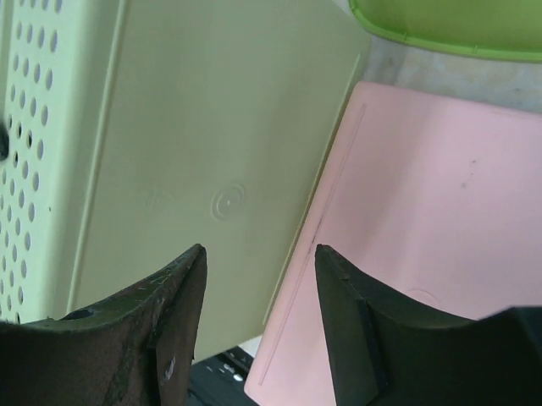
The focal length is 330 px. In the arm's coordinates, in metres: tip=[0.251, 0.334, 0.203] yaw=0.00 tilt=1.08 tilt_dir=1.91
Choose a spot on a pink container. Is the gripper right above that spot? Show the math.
Pink container: pixel (423, 212)
Where the gripper would land: (340, 248)
Gap right in the image ≈ 0.056 m
Gap up in the image ≈ 0.023 m
Image right, in the arm's axes = (cos(yaw), sin(yaw)) = (cos(0.00), sin(0.00)) = (1.000, 0.000)
Image up, in the arm's axes = (-sin(yaw), cos(yaw)) = (0.000, 1.000)
Move = gap right × image right + gap up × image up = 0.056 × (1.000, 0.000) + 0.023 × (0.000, 1.000) = (0.056, 0.023) m
Target = tip + move = (0.251, 0.334) + (0.056, 0.023) = (0.307, 0.357) m
Distance to move = √(0.056² + 0.023²) = 0.061 m
Lined up (within 0.02 m)? 0.061 ≥ 0.02, so no
